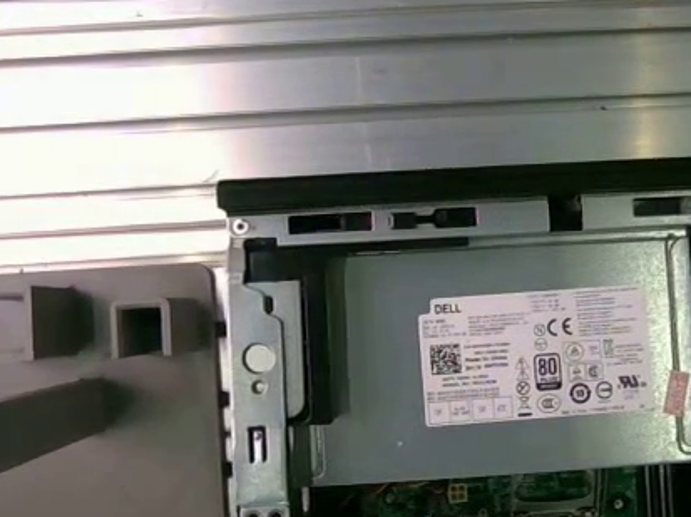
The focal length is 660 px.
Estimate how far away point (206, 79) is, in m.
0.38
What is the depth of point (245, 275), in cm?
20.8
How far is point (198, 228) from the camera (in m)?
0.38
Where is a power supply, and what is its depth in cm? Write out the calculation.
Location: (507, 353)
Endpoints: (334, 359), (690, 336)
Apparent span = sqrt((690 - 334)**2 + (359 - 336)**2) = 357 px
True span ~ 12.0 cm
Depth = focal length * true span / apparent span = 660 * 12.0 / 357 = 22.2 cm
